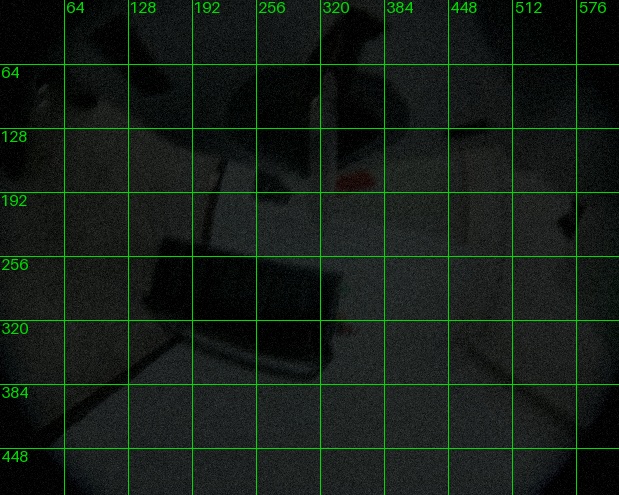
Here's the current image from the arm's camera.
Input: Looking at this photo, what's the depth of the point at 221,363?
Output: 27.7 inches
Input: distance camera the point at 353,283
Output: 39.1 inches
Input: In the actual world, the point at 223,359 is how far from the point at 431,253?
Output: 68.3 inches
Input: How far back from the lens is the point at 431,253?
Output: 40.1 inches
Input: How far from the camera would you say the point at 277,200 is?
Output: 41.6 inches
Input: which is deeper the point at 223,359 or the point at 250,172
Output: the point at 250,172
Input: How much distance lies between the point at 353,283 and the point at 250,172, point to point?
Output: 45.7 inches
